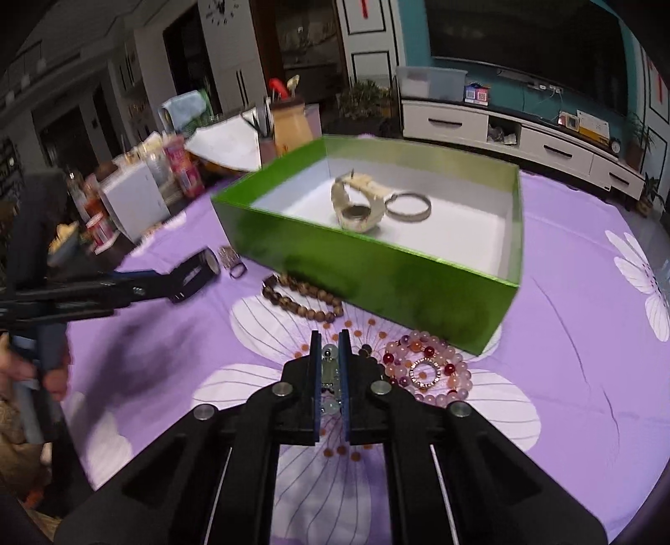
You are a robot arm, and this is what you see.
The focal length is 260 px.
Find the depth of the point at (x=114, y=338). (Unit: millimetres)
216 millimetres
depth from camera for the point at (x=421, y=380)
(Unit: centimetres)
15.6 centimetres
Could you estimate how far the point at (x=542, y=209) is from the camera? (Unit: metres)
0.276 metres
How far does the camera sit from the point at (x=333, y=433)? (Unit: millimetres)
138 millimetres
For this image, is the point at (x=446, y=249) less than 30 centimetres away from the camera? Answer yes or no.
Yes
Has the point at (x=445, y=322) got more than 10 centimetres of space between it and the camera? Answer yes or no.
Yes
